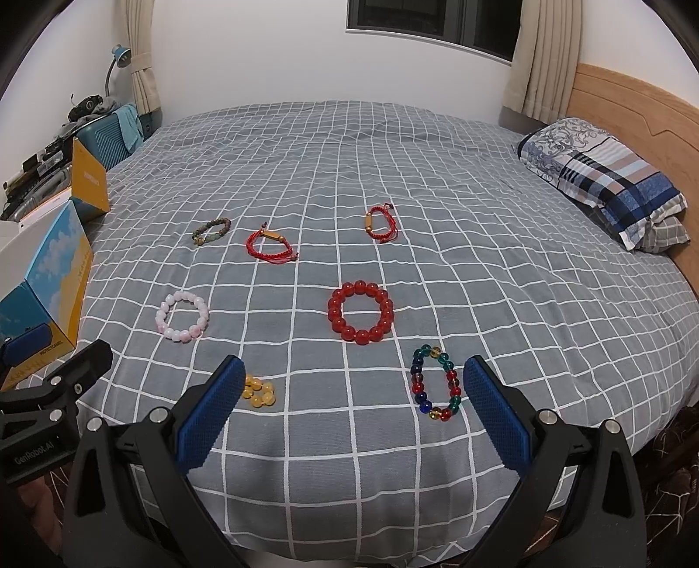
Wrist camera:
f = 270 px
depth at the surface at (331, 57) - 84.4 cm
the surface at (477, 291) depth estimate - 30.2 cm
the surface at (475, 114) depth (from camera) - 102.1 cm
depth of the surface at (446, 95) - 96.6 cm
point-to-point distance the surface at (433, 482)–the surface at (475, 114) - 140.0 cm
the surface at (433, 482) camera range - 15.3 cm
